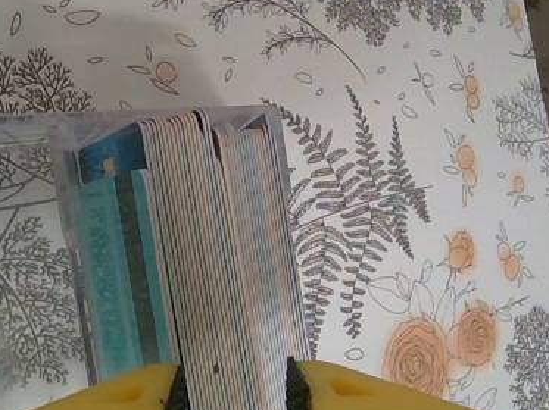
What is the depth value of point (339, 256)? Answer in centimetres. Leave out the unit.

23.0

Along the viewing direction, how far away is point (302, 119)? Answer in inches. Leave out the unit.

8.8

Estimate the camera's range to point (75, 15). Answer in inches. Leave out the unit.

6.8

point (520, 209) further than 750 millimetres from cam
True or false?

false

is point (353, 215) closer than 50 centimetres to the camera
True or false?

true

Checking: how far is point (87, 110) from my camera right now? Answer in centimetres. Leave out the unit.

17.3

